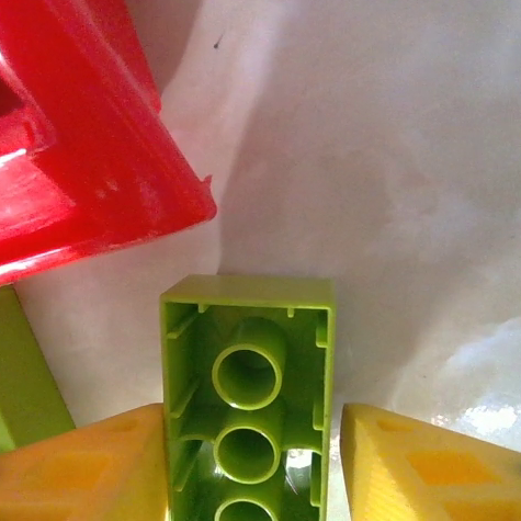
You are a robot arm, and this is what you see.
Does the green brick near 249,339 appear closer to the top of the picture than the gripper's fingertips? yes
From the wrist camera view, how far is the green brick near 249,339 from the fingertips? around 2.2 centimeters
